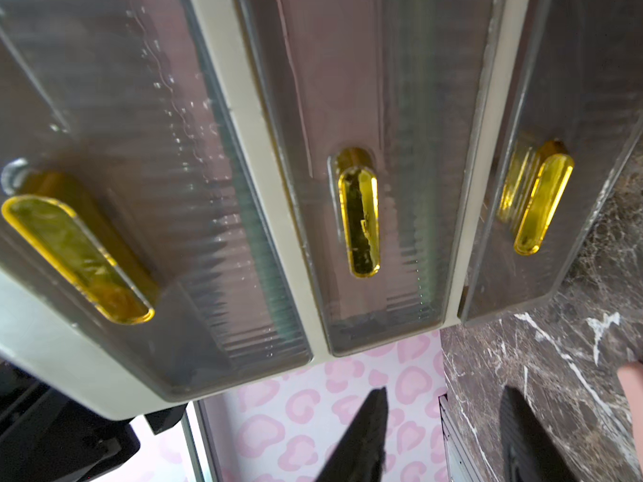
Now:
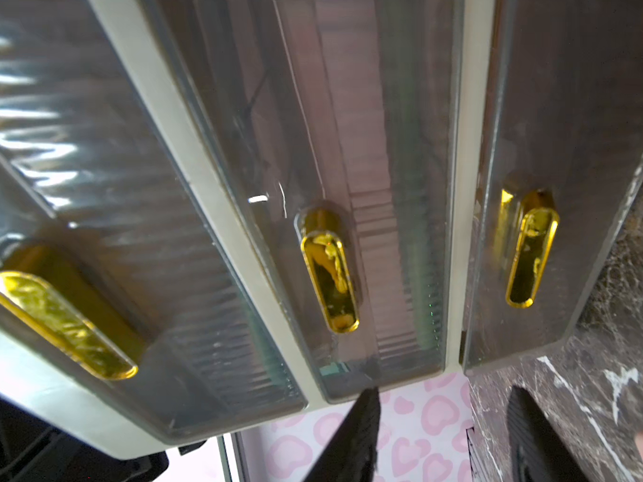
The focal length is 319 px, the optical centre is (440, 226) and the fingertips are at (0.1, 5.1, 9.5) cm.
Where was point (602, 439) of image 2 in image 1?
[581, 380]
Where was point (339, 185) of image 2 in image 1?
[372, 126]
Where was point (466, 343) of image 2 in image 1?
[466, 296]
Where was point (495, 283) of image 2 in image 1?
[503, 233]
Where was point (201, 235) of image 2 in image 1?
[231, 169]
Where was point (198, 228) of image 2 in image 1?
[229, 161]
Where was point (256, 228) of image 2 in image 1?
[290, 164]
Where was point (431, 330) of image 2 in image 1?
[436, 282]
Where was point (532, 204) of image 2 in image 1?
[549, 153]
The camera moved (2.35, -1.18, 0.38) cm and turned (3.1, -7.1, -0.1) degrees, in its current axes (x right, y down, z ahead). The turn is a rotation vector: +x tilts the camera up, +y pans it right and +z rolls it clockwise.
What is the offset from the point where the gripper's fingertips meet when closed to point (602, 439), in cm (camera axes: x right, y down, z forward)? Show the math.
In image 1: (581, 380)
Lens distortion: small
Without the rotation = (581, 380) rotated by (-3.1, 7.1, 0.1) degrees = (636, 414)
Shift in x = 636 - 602 = 34 px
Pixels from centre = 636 - 440 = 196 px
Depth = (focal length · move right - pixels from centre · move ahead) / shift = (319 · 2.35 - 196 · 0.38) / 34 = (749.65 - 74.48) / 34 = 675.17 / 34 = 19.9 cm
Right of the camera ≈ 10.1 cm
Down from the camera ≈ 12.4 cm
Offset = (right, down, depth) - fingertips = (10.1, 12.4, 19.9) - (0.1, 5.1, 9.5) = (10.0, 7.3, 10.4) cm
If I closed now, would that point be between the fingertips? no
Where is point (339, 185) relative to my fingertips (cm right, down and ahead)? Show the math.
In image 1: (372, 126)
Lens distortion: small
Without the rotation = (372, 126) rotated by (-3.1, 7.1, 0.1) degrees = (413, 146)
Shift in x = 413 - 339 = 74 px
Pixels from centre = 413 - 440 = -27 px
Depth = (focal length · move right - pixels from centre · move ahead) / shift = (319 · 2.35 - (-27) · 0.38) / 74 = (749.65 - (-10.26)) / 74 = 759.91 / 74 = 10.3 cm
Right of the camera = (x - centre x) · depth / focal length = (339 - 440) · 10.3 / 319 = -3.3 cm
Down from the camera = (y - centre y) · depth / focal length = (185 - 226) · 10.3 / 319 = -1.3 cm
Offset = (right, down, depth) - fingertips = (-3.3, -1.3, 10.3) - (0.1, 5.1, 9.5) = (-3.4, -6.4, 0.8) cm
If I closed now, would that point be between the fingertips? no
